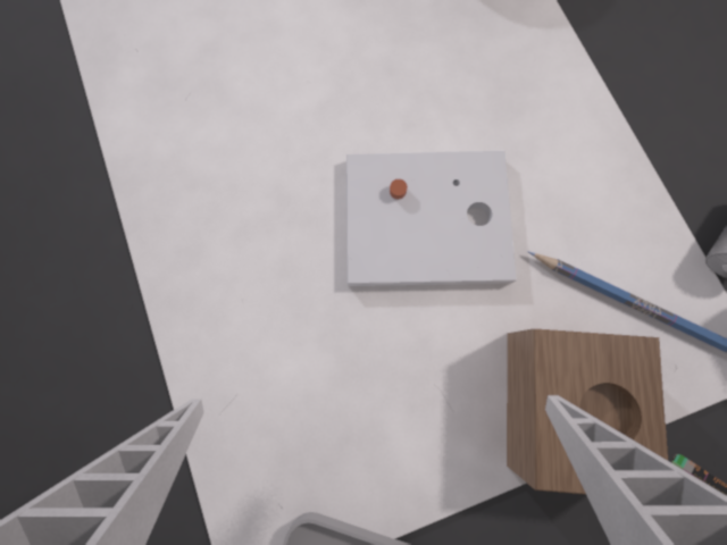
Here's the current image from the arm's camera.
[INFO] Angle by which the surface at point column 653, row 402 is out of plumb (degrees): 90 degrees
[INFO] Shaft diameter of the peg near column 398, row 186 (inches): 0.4 inches
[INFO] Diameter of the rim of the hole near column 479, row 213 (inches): 0.6 inches
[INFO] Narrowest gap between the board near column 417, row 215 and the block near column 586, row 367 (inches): 1.1 inches
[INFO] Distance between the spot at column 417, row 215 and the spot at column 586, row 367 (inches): 4.6 inches
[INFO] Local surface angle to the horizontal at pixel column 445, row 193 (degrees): 0 degrees
